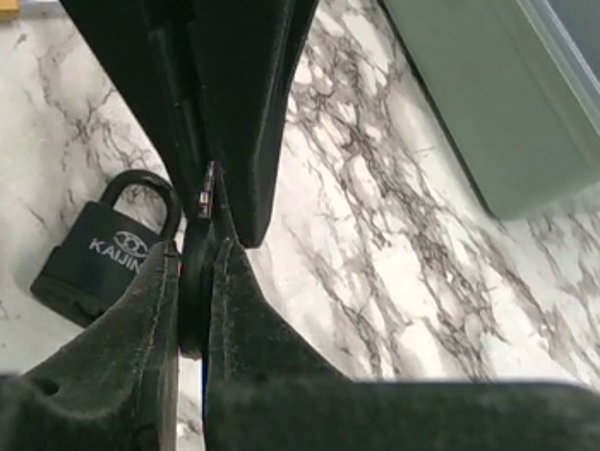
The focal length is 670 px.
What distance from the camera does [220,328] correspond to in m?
0.10

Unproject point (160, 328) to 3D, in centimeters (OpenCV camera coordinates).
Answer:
(-2.1, 1.5, 9.8)

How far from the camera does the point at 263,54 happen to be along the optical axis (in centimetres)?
13.9

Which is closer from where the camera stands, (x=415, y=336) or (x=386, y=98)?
(x=415, y=336)

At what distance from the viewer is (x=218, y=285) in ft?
0.38

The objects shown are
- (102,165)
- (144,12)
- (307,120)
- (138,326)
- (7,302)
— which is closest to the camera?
(138,326)

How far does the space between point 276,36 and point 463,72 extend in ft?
1.31

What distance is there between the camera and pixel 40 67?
346mm

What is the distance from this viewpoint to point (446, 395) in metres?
0.04

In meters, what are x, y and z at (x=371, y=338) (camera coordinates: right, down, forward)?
(0.040, 0.064, 0.396)

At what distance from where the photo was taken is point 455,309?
0.45 m

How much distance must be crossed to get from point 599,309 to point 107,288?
1.329 ft

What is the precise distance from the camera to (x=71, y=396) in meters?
0.07

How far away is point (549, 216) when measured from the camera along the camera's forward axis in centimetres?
56.3

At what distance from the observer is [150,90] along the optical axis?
0.15m

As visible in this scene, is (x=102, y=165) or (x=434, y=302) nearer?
(x=102, y=165)

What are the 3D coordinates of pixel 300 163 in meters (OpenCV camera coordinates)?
(0.000, -0.039, 0.428)

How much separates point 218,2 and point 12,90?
23.9cm

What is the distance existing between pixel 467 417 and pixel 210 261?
0.337 feet

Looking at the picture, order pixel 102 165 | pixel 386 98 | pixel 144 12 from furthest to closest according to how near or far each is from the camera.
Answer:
pixel 386 98, pixel 102 165, pixel 144 12

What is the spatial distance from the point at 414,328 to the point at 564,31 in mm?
215
